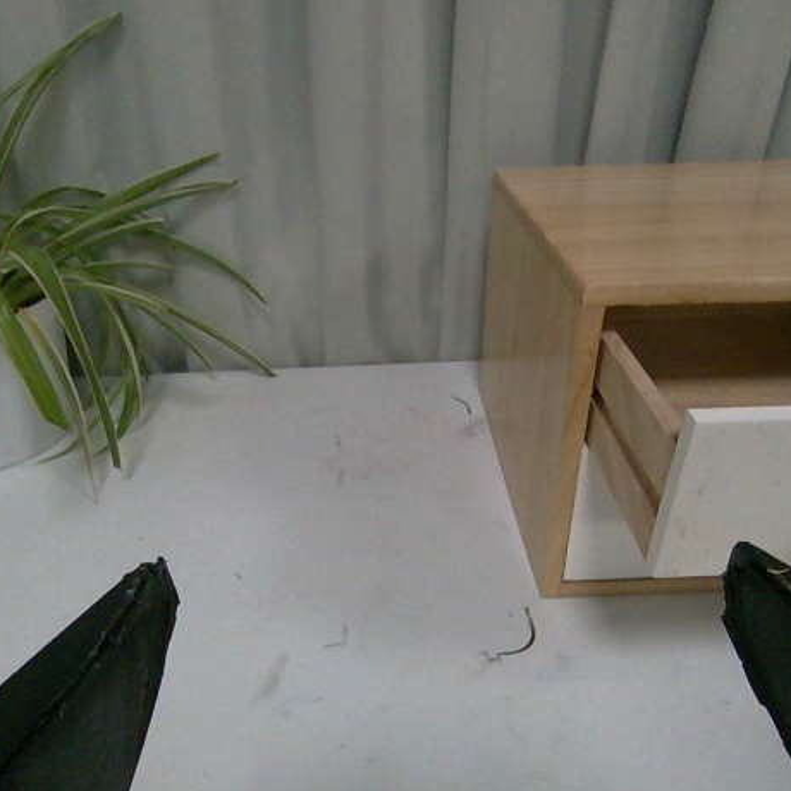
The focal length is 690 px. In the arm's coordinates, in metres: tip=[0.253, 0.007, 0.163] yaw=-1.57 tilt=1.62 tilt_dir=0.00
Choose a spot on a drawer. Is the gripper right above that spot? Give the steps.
Drawer: at (781, 484)
Where the gripper would land: below the picture
Error right in the picture ≈ 0.150 m
Error up in the picture ≈ 0.134 m
Picture right, in the arm's axes = (cos(yaw), sin(yaw)) = (cos(-1.57), sin(-1.57)) = (0.001, -1.000)
Picture up, in the arm's axes = (-sin(yaw), cos(yaw)) = (1.000, 0.001)
Move = error right × picture right + error up × picture up = 0.150 × (0.001, -1.000) + 0.134 × (1.000, 0.001) = (0.134, -0.150) m
Target = tip + move = (0.253, 0.007) + (0.134, -0.150) = (0.387, -0.143) m
Length of the move = √(0.134² + (-0.150)²) = 0.201 m
Lined up (within 0.02 m)? 0.201 ≥ 0.02, so no
